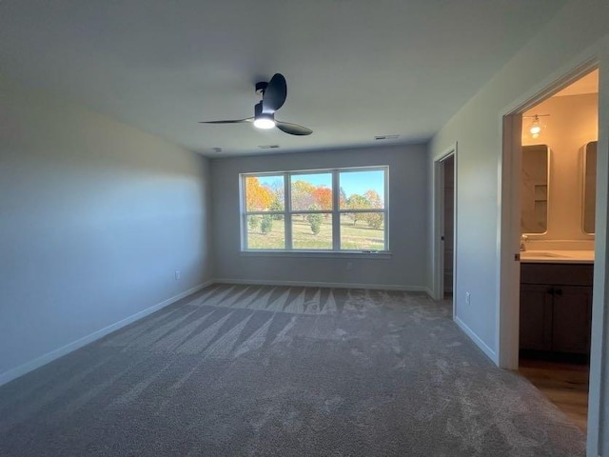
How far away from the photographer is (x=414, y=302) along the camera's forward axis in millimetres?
3916

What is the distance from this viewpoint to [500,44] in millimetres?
1834

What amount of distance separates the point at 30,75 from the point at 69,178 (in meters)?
0.91

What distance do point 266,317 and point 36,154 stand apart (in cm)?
280

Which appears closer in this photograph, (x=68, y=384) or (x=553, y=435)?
(x=553, y=435)

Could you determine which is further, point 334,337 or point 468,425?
point 334,337

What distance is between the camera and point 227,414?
69.9 inches

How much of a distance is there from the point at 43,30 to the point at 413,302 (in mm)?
4506

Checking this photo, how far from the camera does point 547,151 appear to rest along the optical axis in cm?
288

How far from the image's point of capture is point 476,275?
2660 millimetres

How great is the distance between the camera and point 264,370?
227 centimetres

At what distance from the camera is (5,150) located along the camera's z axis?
219 cm

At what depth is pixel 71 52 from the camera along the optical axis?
1.86 meters

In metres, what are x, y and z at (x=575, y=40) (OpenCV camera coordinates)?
(1.47, -1.02, 1.47)

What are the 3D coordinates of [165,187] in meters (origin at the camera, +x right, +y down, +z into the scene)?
(-2.05, -0.61, 3.97)

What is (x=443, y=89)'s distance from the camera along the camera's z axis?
8.19 feet

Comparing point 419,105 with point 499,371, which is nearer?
point 499,371

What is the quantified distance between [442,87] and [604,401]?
7.88 ft

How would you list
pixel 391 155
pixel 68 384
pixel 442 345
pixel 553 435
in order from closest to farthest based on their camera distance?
pixel 553 435 < pixel 68 384 < pixel 442 345 < pixel 391 155

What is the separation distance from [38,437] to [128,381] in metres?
0.57

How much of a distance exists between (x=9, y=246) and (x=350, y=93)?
10.5 feet

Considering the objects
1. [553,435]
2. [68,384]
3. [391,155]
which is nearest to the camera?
[553,435]

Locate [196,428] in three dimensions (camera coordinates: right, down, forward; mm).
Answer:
(-661, 1227, 1656)
